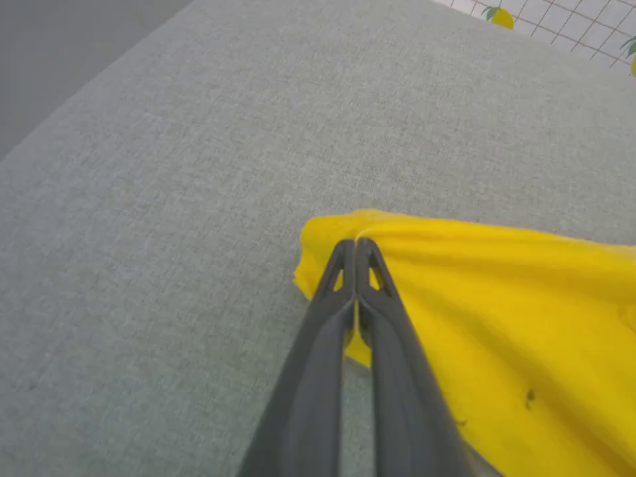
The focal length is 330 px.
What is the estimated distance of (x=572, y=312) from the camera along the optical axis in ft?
0.482

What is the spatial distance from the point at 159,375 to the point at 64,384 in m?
0.037

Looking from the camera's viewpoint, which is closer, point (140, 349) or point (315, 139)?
point (140, 349)

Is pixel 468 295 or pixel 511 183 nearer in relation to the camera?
pixel 468 295

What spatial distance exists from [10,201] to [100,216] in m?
0.053

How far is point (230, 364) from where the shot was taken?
0.460 feet

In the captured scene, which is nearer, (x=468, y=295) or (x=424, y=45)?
(x=468, y=295)

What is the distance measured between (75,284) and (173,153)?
8.3 cm

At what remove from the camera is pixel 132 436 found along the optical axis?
0.424 ft

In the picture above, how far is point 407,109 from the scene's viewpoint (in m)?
0.210

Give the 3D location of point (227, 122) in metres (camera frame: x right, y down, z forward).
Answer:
(-0.055, -0.071, 0.198)

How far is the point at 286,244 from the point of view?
6.43 inches

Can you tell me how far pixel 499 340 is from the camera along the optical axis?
139mm

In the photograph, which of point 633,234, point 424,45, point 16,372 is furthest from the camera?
point 424,45

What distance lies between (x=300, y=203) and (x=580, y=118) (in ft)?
0.756

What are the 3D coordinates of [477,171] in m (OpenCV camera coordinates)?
(0.098, -0.042, 0.191)

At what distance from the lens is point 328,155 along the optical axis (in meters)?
0.189

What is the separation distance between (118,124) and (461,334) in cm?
22.4

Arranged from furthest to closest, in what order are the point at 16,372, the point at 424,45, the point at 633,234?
1. the point at 424,45
2. the point at 633,234
3. the point at 16,372

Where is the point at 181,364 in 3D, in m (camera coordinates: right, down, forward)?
(-0.057, 0.053, 0.140)

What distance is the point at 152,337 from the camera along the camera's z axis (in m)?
0.144

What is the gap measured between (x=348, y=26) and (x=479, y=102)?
0.124m

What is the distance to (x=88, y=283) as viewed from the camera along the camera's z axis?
0.500 ft
